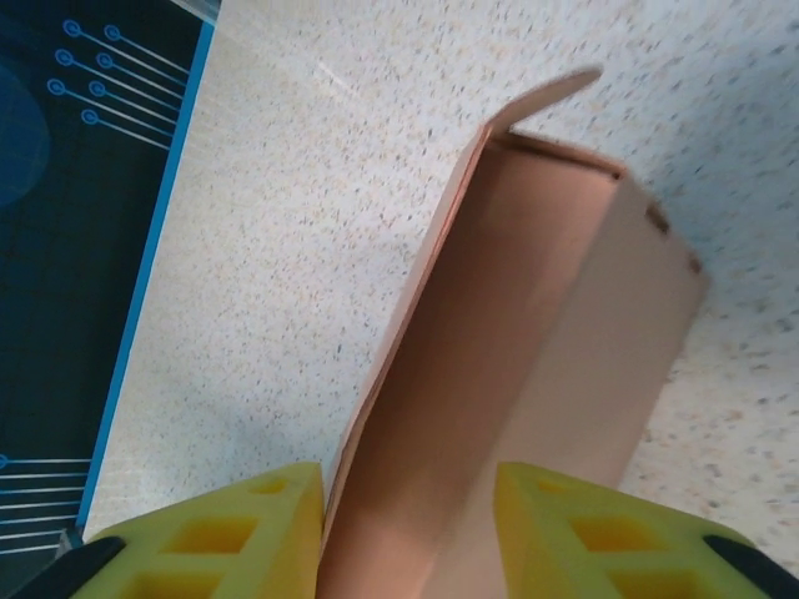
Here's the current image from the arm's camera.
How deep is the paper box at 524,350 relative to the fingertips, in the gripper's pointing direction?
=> Roughly 0.017 metres.
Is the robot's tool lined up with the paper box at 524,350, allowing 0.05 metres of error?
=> Yes.
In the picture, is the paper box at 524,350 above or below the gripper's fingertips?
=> Above.
